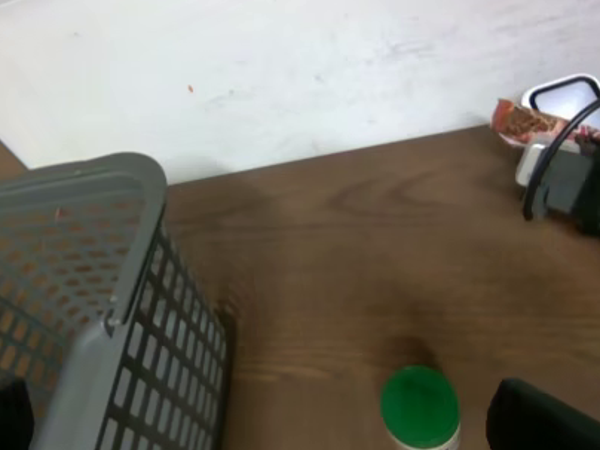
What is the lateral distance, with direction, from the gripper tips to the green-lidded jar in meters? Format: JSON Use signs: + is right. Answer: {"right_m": 0.142}
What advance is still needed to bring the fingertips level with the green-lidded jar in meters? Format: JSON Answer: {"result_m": 0.241}
